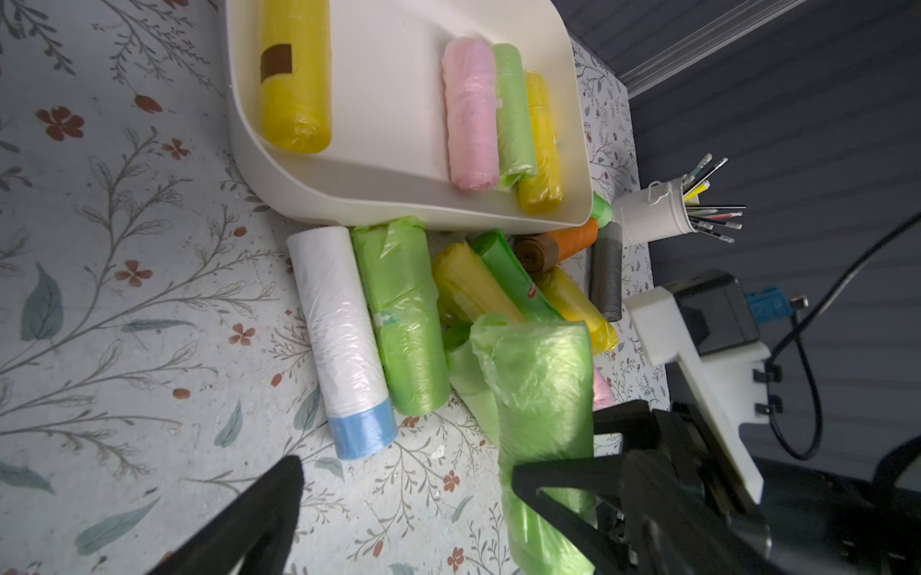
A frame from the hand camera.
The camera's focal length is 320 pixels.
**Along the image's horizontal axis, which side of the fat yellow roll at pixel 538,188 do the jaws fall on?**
Left

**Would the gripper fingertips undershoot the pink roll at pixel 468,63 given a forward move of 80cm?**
Nope

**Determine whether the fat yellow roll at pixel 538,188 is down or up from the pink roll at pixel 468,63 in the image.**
Down

